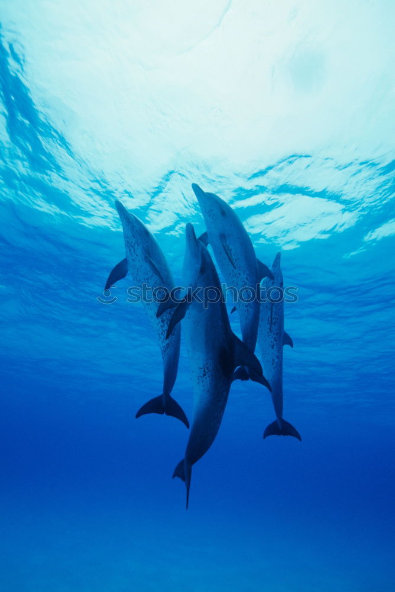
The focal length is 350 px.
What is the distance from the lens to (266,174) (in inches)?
434

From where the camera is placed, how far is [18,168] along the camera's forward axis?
12.2m

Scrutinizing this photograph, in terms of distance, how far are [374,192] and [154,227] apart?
8.11m

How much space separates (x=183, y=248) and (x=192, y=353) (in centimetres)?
1246

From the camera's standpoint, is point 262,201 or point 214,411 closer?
point 214,411

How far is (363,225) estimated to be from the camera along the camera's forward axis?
43.2 feet

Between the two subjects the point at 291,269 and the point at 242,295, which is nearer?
the point at 242,295

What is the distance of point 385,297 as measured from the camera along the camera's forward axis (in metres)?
18.3

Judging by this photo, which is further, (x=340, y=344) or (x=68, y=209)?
(x=340, y=344)

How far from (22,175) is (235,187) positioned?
299 inches

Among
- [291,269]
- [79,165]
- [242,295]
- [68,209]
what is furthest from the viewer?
[291,269]

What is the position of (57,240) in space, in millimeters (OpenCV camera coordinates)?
(-6503, -2571, 16250)

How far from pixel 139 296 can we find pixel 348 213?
10.6m

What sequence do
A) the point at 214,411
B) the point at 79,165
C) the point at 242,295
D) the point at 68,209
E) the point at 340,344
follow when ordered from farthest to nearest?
the point at 340,344
the point at 68,209
the point at 79,165
the point at 242,295
the point at 214,411

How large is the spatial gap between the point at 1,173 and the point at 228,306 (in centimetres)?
1259

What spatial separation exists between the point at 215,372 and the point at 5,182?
42.7 feet

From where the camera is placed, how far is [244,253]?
380 cm

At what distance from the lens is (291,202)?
12.2 meters

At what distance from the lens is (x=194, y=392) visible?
359 cm

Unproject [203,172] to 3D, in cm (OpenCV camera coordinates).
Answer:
(18, -396, 1123)

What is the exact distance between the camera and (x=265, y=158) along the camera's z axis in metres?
10.5

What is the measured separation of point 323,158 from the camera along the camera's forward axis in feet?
33.9

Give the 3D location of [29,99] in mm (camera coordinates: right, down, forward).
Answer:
(-4630, -5411, 9617)
